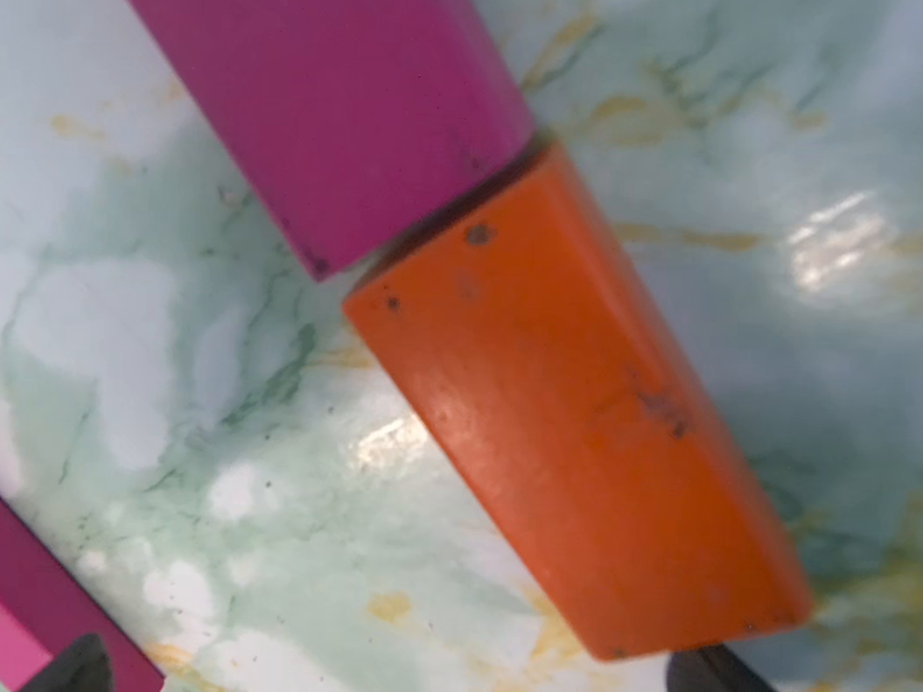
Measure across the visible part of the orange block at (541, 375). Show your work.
Real size ≈ 6.1 cm
Opposite edges: (449, 222), (703, 645)
Apparent size = sqrt((703 - 449)^2 + (645 - 222)^2) = 493 px
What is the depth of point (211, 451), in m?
0.109
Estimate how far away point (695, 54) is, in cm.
6.1
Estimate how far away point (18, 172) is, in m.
0.095
